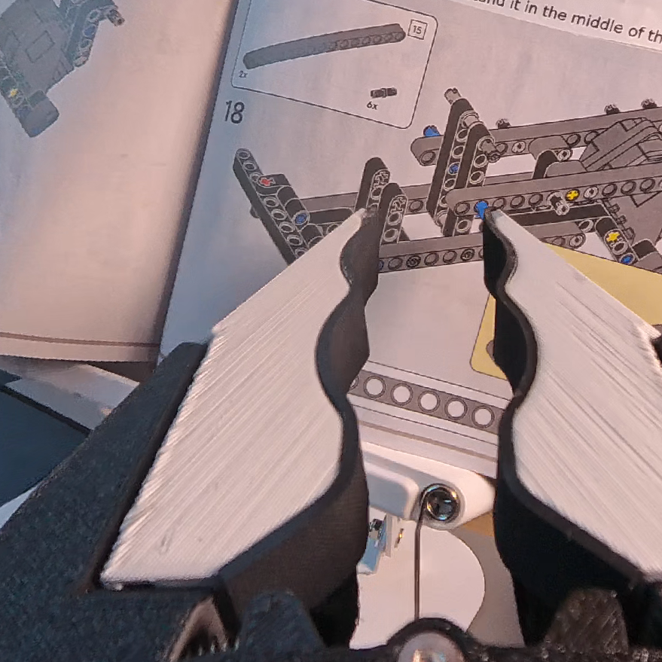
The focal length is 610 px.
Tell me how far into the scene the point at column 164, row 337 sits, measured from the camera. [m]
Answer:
About 0.200 m
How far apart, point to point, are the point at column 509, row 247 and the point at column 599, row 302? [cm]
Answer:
About 2.3 cm
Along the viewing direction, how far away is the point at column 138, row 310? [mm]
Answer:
About 199 mm
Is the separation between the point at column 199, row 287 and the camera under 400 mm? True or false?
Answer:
True
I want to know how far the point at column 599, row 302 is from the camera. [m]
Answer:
About 0.096 m
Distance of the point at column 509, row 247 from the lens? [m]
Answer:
About 0.113 m
